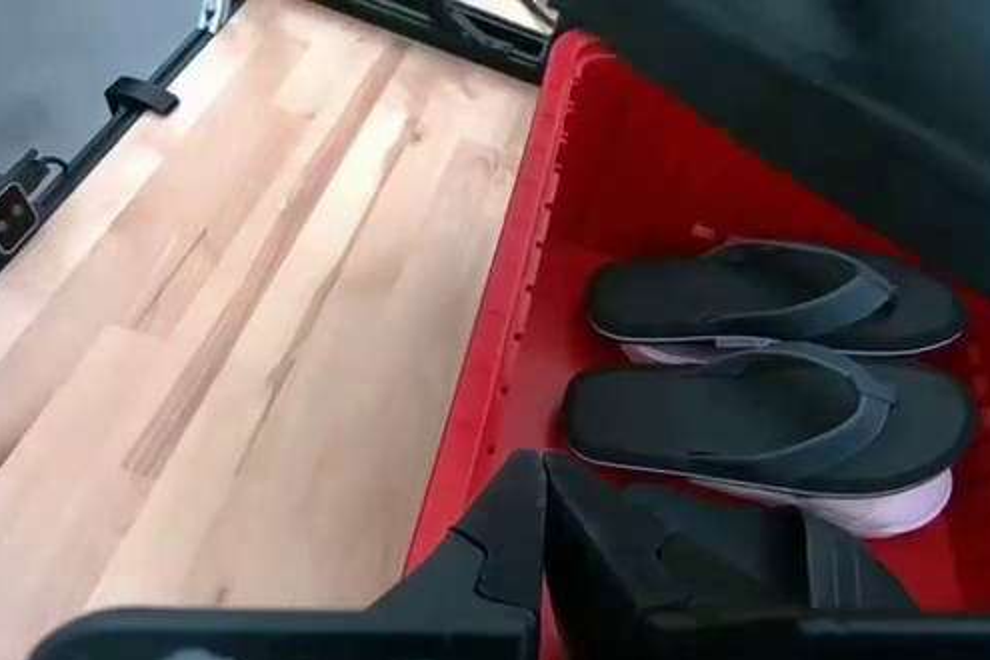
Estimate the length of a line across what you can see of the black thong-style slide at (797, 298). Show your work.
True size ≈ 28.2 cm
Edges: (588, 303), (954, 296)
Size in pixels = √((954 - 588)² + (303 - 296)²) = 366 px
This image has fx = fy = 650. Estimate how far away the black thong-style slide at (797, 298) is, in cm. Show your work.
Distance from the camera = focal length · true size / size in pixels = 650 · 28.2 / 366 = 50.1 cm
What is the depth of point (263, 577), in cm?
41.8
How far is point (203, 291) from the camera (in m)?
0.514
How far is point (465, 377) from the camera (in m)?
0.298
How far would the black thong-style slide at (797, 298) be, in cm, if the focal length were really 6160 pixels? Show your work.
Distance from the camera = focal length · true size / size in pixels = 6160 · 28.2 / 366 = 474.6 cm
